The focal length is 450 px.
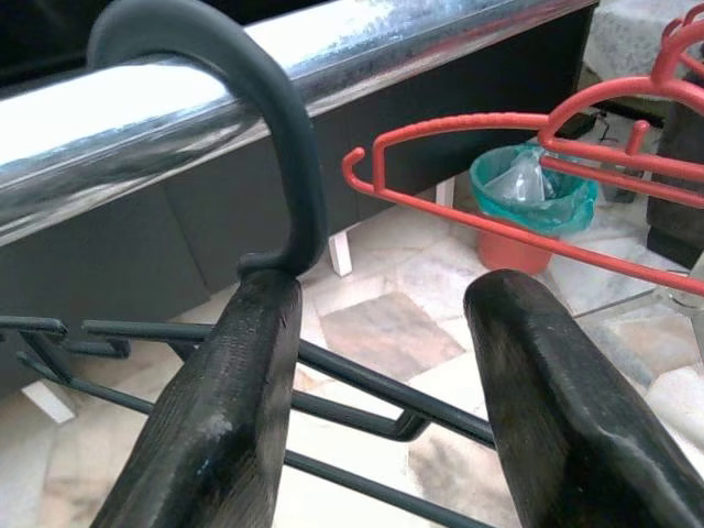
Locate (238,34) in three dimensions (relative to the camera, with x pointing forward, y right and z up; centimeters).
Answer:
(7.8, -2.1, 4.1)

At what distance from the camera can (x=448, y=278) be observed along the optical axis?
1158 millimetres

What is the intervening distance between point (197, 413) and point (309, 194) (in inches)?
1.86

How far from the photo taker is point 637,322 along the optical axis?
3.295 feet

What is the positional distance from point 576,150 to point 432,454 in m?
0.729

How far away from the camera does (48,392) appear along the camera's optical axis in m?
0.878

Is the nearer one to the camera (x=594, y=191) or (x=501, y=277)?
(x=501, y=277)

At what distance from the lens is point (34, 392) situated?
0.862 m

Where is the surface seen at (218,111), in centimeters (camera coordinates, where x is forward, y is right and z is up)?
(8.2, -2.6, 2.8)

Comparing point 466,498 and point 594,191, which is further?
point 594,191

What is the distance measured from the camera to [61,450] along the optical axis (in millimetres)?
899

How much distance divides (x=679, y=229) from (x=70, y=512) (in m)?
1.431

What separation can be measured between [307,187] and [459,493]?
83.2 cm

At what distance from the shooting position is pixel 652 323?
998 mm

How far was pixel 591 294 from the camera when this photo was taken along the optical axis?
107.8 centimetres

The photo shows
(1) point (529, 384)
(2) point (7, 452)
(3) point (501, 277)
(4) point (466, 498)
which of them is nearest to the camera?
(1) point (529, 384)

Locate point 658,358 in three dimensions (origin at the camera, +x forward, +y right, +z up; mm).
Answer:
(935, 641, -200)

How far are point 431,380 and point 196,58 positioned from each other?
3.046 feet

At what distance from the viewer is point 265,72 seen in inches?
3.11

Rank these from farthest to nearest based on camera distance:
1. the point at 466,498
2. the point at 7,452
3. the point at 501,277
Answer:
the point at 7,452 → the point at 466,498 → the point at 501,277

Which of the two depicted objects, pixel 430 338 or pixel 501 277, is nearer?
pixel 501 277

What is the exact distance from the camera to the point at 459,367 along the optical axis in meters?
0.960

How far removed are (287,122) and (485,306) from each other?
53 mm
